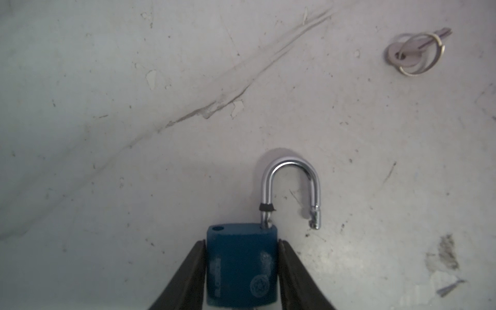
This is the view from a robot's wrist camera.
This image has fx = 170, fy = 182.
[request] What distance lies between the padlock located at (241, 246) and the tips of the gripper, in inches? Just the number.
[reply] 0.4
